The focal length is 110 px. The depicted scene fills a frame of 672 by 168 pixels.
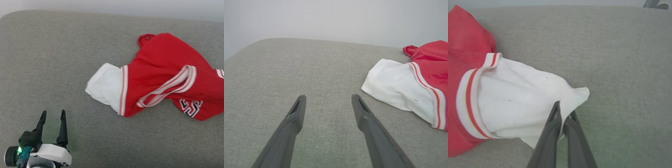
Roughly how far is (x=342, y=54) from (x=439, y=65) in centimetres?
21.0

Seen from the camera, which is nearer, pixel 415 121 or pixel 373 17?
pixel 415 121

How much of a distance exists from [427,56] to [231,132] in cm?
42.4

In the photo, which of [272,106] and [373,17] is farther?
[373,17]

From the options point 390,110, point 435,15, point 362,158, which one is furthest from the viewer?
point 435,15

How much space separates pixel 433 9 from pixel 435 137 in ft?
1.705

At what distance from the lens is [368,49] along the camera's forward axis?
1.163 feet

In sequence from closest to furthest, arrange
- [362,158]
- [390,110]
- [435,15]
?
[362,158] → [390,110] → [435,15]

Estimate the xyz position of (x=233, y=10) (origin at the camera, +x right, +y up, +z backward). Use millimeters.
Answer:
(-480, 347, -484)

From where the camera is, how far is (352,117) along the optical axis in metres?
0.177

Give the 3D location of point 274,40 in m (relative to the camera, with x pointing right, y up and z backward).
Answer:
(-0.219, 0.154, -0.391)

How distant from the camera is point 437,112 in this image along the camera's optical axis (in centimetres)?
17.4

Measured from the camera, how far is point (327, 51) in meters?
0.325

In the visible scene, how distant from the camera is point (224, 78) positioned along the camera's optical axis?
23.2cm

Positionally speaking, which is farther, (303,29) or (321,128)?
(303,29)

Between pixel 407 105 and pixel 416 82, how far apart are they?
0.153 feet

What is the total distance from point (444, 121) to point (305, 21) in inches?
21.03

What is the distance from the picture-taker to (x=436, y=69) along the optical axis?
0.226 metres

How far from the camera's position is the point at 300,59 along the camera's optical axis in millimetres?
285

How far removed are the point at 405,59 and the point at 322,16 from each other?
357 millimetres

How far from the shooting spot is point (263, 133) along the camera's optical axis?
6.10 inches

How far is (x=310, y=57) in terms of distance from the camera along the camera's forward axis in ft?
0.977

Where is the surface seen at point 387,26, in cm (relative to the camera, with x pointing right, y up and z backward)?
(21.5, 24.1, -48.4)
